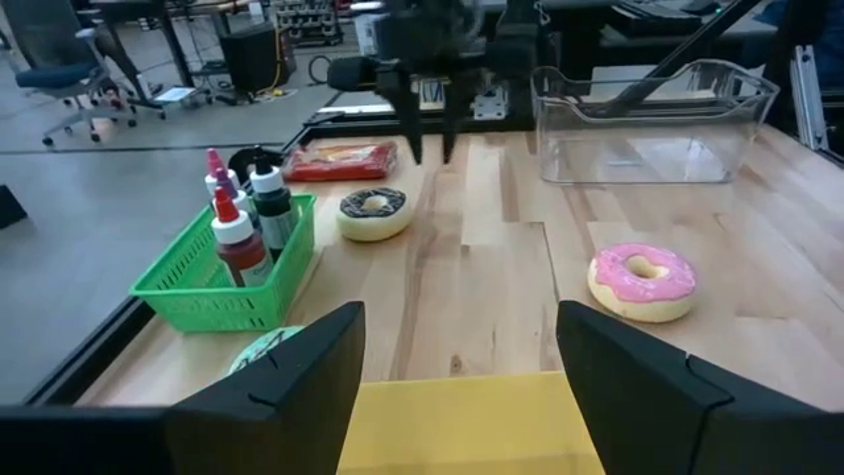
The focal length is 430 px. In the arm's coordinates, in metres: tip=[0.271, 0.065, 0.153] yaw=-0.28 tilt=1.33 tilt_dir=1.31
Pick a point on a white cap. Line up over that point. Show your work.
White cap: at (235, 231)
Where the gripper would land: below the image
Gap right in the image ~ -0.160 m
Gap up in the image ~ 0.186 m
Image right, in the arm's axes = (cos(yaw), sin(yaw)) = (cos(-0.28), sin(-0.28)) = (0.961, -0.276)
Image up, in the arm's axes = (-sin(yaw), cos(yaw)) = (0.276, 0.961)
Move = gap right * image right + gap up * image up = -0.160 * (0.961, -0.276) + 0.186 * (0.276, 0.961) = (-0.102, 0.223) m
Goal = tip + move = (0.271, 0.065) + (-0.102, 0.223) = (0.169, 0.288) m
Distance to move = sqrt((-0.102)**2 + 0.223**2) = 0.245 m
Lined up to begin with (within 0.02 m)? 0.245 >= 0.02, so no
